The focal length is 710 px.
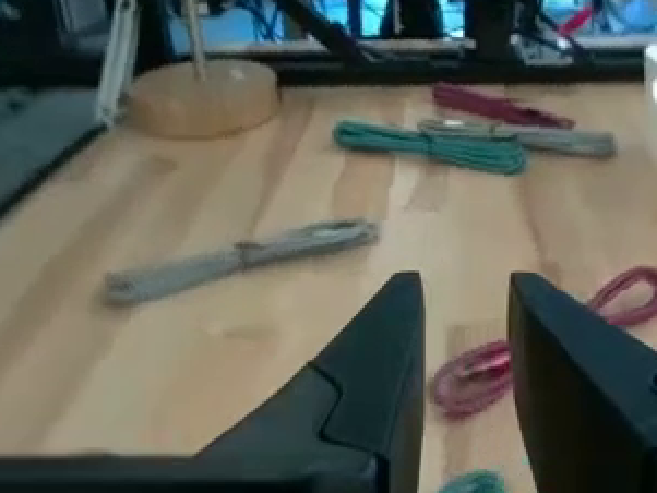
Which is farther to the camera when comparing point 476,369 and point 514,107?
point 514,107

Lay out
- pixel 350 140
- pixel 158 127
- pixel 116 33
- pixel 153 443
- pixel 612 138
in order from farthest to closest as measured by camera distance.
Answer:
pixel 116 33 > pixel 158 127 > pixel 350 140 > pixel 612 138 > pixel 153 443

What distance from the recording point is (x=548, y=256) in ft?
1.416

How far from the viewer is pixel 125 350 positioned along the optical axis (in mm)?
391

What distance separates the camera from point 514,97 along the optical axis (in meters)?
0.692

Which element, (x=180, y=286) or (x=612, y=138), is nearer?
(x=180, y=286)

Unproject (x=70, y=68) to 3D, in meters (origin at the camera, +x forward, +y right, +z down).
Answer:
(0.812, -0.282, -0.199)

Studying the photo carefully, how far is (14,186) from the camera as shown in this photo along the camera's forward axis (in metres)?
0.583

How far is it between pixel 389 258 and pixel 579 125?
271mm

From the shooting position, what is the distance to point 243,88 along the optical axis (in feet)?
2.204

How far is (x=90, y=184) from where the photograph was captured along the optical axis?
0.581m

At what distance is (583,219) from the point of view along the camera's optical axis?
1.525ft

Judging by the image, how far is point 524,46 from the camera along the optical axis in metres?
0.729

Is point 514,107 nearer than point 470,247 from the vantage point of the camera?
No

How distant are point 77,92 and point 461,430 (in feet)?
2.062

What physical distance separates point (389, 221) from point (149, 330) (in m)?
0.174

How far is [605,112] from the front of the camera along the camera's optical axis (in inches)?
24.97

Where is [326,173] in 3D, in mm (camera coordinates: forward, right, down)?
(562, 0, -58)

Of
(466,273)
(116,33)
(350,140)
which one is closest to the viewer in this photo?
(466,273)

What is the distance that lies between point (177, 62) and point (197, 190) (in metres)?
0.268

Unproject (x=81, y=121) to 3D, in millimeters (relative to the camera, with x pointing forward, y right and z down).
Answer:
(703, -233, -122)

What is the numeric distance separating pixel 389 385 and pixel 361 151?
53.3 cm

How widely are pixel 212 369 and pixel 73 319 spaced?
0.099 meters
